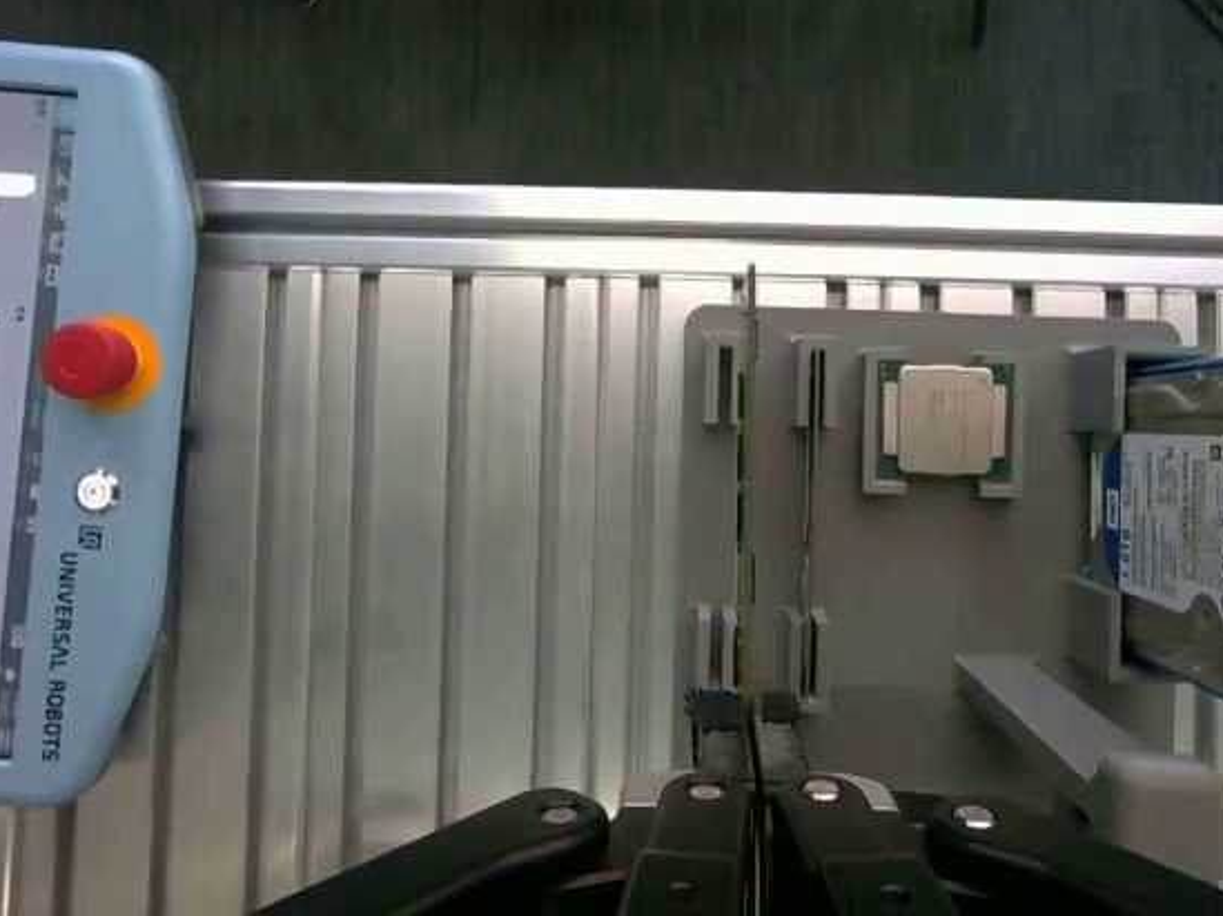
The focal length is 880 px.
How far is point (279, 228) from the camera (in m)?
0.379
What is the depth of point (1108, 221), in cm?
37.6
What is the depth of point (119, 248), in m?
0.340
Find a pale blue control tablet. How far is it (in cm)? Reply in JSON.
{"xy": [90, 174], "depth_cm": 34.2}
